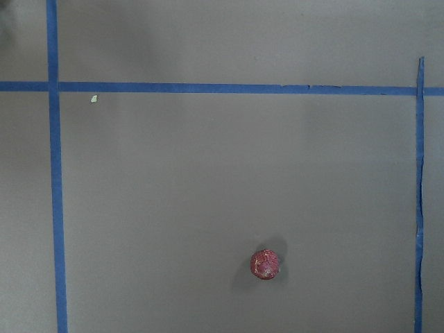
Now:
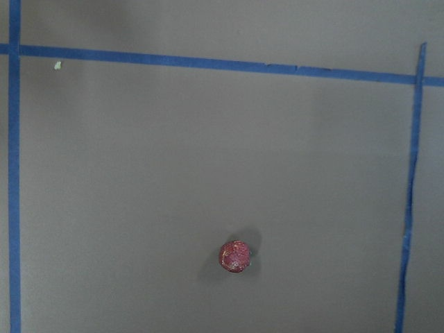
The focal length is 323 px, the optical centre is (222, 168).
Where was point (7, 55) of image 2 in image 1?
[47, 92]
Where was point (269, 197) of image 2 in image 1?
[292, 207]
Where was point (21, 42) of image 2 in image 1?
[59, 80]
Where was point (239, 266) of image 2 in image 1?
[271, 273]
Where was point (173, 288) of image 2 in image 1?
[209, 298]
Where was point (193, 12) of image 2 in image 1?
[214, 43]
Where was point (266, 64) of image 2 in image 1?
[281, 85]
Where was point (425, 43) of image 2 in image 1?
[423, 57]
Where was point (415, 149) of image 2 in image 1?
[421, 154]
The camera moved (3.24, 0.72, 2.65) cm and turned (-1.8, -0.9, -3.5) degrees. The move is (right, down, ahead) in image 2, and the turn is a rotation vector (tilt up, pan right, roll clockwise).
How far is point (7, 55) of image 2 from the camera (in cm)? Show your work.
Match in image 1: (47, 92)
Lens distortion: small
With the camera's turn undone = (47, 92) rotated by (1.8, 0.9, 3.5) degrees = (57, 71)
Shift in x = 57 - 7 = 50 px
Pixels from centre = 57 - 222 = -165 px
Depth = (focal length * move right - pixels from centre * move ahead) / shift = (323 * 3.24 - (-165) * 2.65) / 50 = (1046.52 - (-437.25)) / 50 = 1483.77 / 50 = 29.7 cm
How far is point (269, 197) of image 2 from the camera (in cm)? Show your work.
Match in image 1: (292, 207)
Lens distortion: small
With the camera's turn undone = (292, 207) rotated by (1.8, 0.9, 3.5) degrees = (295, 201)
Shift in x = 295 - 269 = 26 px
Pixels from centre = 295 - 222 = 73 px
Depth = (focal length * move right - pixels from centre * move ahead) / shift = (323 * 3.24 - 73 * 2.65) / 26 = (1046.52 - 193.45) / 26 = 853.07 / 26 = 32.8 cm
